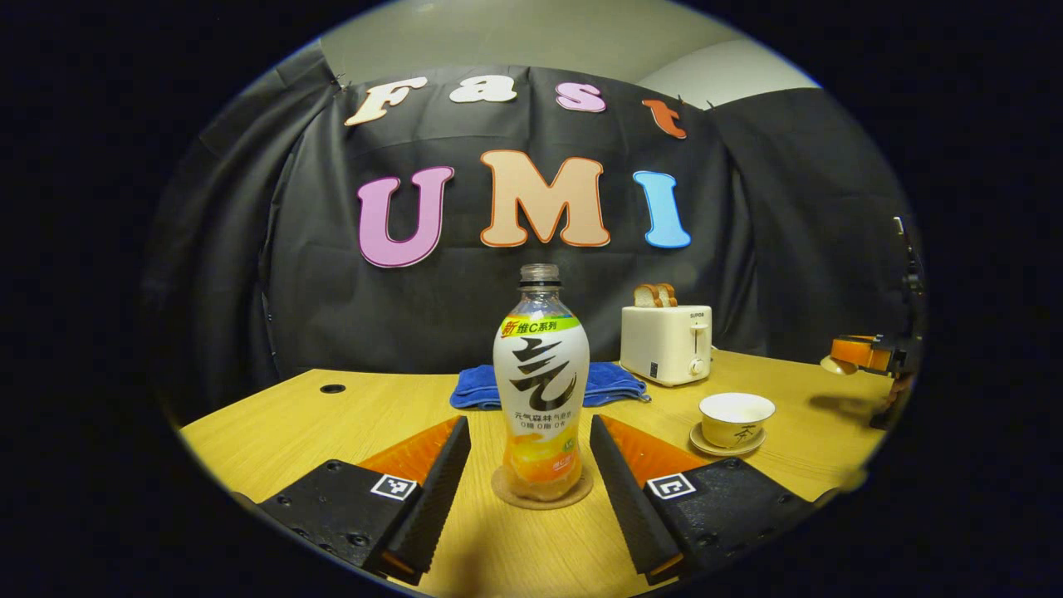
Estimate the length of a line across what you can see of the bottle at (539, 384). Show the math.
Actual span ≈ 5.3 cm
Edge pixels: (496, 384), (586, 384)
Span in the image = 586 - 496 = 90 px
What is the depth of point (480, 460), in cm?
23.1
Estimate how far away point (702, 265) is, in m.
0.786
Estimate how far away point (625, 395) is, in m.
0.413
